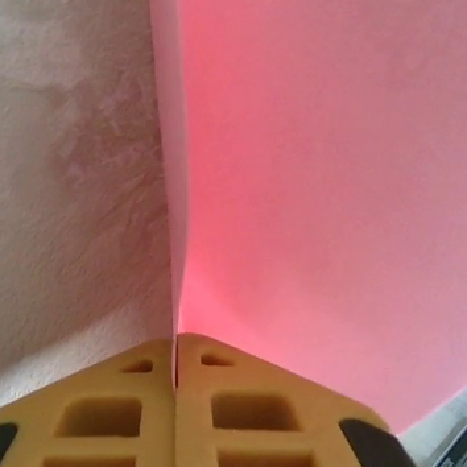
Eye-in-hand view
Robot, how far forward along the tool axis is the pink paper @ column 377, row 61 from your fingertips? 2.9 cm
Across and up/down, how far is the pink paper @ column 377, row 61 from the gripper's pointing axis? 3.9 cm to the right / 4.8 cm up
